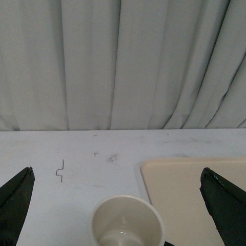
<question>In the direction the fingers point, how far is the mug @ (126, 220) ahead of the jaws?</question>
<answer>approximately 13.0 centimetres</answer>
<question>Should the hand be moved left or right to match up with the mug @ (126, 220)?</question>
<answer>right</answer>
